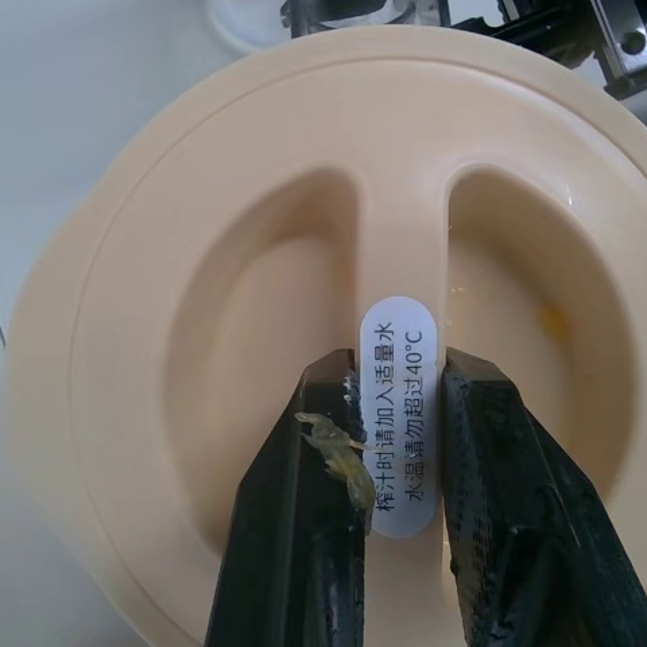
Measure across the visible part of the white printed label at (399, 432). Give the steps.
True size ≈ 4.2 cm
Edge pixels: (399, 297), (399, 537)
Size in pixels = 537 − 297 = 240 px
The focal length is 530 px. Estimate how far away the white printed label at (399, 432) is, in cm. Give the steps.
Distance = focal length × true size / size in pixels = 530 × 4.2 / 240 = 9.3 cm
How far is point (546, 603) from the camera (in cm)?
6.0
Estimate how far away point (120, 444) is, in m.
0.097
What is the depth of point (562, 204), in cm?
10.1
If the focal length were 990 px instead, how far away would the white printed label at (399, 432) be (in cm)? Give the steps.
Distance = focal length × true size / size in pixels = 990 × 4.2 / 240 = 17.3 cm
